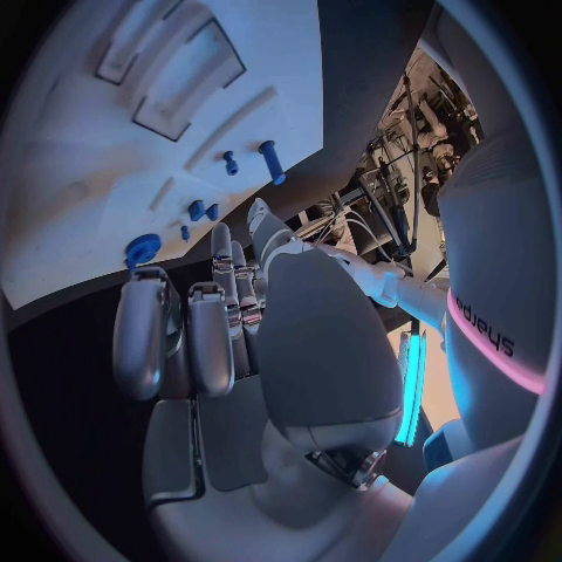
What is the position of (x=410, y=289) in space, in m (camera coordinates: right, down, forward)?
(0.405, 0.022, 0.377)

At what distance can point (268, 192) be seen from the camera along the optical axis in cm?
32.9

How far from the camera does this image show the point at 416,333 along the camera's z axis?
0.49 m

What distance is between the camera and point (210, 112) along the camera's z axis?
0.314ft

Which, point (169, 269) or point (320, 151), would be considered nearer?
point (320, 151)

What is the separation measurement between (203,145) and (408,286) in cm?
55.6

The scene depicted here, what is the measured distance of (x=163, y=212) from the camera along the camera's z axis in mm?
172

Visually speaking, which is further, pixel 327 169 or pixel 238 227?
pixel 238 227

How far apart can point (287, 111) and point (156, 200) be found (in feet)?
0.56

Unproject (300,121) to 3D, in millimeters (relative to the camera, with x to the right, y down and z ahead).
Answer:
(29, -158, 155)

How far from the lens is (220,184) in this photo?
195 millimetres

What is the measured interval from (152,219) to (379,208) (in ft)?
2.40

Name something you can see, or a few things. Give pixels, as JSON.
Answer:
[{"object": "board", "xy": [70, 152]}]

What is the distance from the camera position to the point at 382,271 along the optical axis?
1.407ft

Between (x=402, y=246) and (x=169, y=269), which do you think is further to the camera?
(x=402, y=246)

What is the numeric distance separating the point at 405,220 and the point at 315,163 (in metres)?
0.54

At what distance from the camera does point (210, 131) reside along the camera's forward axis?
4.48 inches

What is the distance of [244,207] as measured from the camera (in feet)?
1.11
